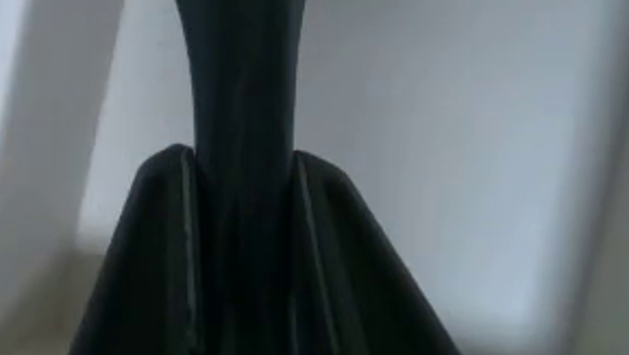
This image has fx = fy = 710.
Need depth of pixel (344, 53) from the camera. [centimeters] 47.9 cm
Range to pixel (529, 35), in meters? 0.475 m
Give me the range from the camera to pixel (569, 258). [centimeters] 46.3 cm
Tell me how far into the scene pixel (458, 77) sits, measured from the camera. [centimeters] 47.7 cm
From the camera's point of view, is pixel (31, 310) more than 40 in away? nope
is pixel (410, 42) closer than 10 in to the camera nope
